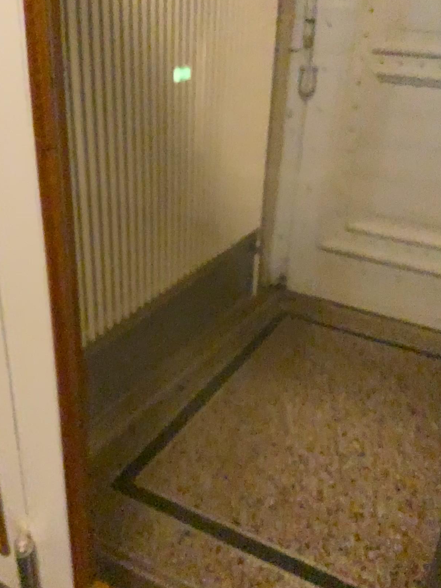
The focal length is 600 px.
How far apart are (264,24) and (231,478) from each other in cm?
183

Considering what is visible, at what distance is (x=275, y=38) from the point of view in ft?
8.63

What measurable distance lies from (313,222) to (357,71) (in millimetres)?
760

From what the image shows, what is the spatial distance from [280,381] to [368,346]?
55cm

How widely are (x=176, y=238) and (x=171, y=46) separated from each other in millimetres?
701

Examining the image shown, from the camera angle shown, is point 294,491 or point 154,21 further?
point 294,491

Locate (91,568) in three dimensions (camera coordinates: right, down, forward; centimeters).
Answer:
(-33, 71, 154)

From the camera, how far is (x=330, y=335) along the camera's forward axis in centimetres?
289

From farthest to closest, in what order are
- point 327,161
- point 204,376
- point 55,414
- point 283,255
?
point 283,255
point 327,161
point 204,376
point 55,414

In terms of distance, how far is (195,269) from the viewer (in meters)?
2.56

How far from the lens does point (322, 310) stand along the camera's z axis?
3.06 m

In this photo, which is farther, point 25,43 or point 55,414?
point 55,414

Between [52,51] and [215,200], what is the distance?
1.82m

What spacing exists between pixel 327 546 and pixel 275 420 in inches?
23.2

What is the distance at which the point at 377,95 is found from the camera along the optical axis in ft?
9.02

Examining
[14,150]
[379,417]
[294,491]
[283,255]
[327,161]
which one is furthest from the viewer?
[283,255]

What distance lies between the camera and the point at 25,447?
1.01 metres

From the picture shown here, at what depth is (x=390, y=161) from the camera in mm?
2826

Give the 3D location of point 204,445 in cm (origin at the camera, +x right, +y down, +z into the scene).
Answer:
(-6, 54, 212)

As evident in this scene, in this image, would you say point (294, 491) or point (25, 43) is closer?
point (25, 43)

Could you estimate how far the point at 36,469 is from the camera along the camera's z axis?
1032mm

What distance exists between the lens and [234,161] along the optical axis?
8.49ft

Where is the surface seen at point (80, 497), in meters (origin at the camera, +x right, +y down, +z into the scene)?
(-0.24, 0.35, 1.03)
